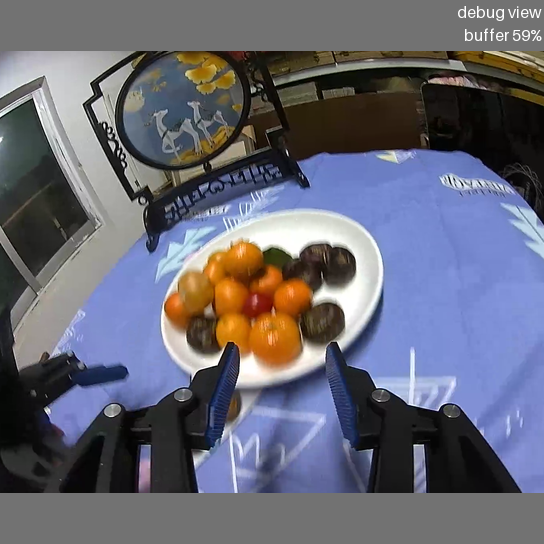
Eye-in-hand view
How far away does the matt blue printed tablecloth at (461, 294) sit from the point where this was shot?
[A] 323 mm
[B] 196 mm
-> B
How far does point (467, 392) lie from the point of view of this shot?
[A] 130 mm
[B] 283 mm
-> A
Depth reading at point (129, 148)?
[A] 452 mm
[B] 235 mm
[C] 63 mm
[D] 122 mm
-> A
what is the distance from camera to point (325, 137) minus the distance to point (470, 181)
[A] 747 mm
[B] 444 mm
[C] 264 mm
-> A
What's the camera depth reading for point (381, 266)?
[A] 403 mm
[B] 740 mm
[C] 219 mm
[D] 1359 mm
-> C
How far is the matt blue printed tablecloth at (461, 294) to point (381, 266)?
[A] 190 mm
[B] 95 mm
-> B
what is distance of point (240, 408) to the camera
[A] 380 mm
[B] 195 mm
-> B
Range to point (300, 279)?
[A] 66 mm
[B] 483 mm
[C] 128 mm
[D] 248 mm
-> D
